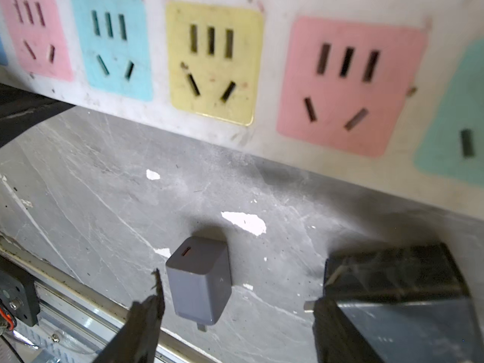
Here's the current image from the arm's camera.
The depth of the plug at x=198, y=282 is 133mm.
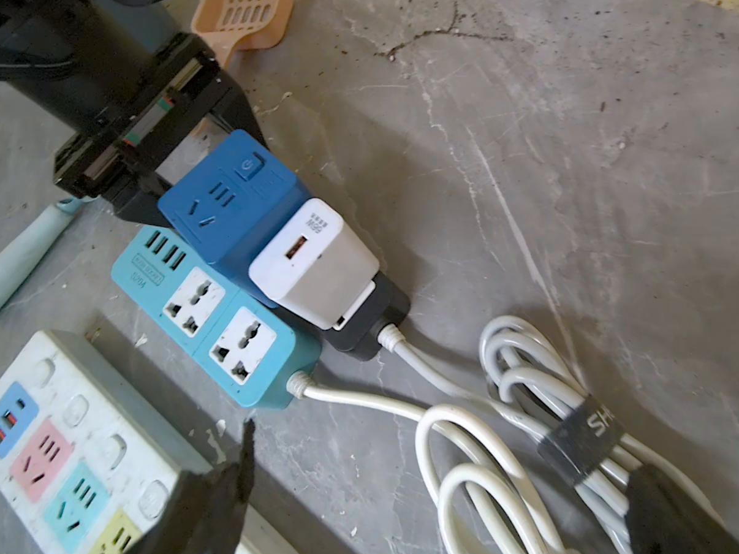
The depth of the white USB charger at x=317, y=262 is 196mm.
